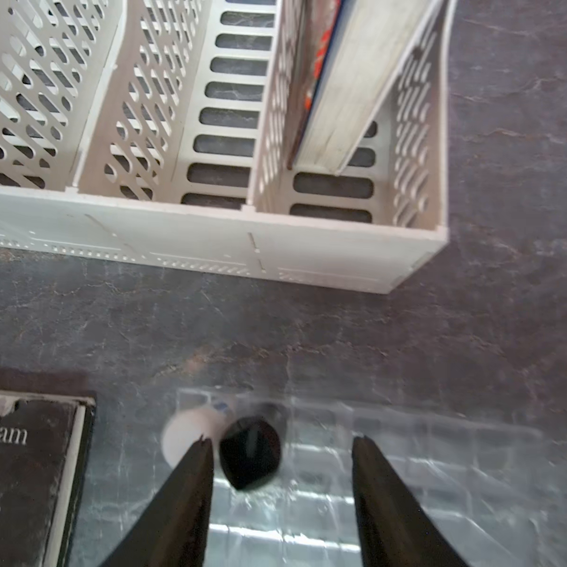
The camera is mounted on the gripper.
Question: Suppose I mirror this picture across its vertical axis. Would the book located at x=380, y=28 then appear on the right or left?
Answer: Left

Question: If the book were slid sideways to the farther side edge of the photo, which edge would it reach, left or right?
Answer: Left

